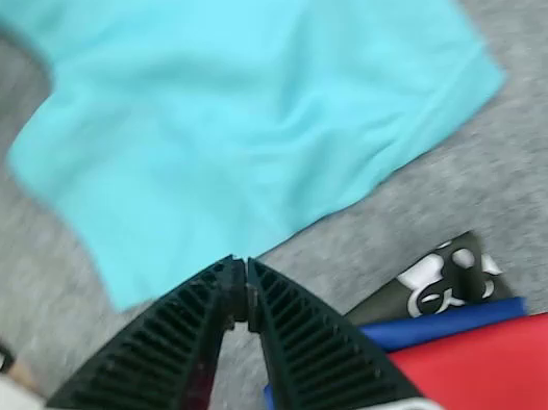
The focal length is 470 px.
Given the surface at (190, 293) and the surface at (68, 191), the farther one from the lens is the surface at (68, 191).
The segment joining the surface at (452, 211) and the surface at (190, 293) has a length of 0.19m.
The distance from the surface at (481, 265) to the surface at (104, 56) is 0.22m.
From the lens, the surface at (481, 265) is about 0.26m away.
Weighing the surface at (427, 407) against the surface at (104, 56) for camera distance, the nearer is the surface at (427, 407).
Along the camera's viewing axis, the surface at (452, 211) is 0.27m out.
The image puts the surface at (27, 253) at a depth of 0.25m.
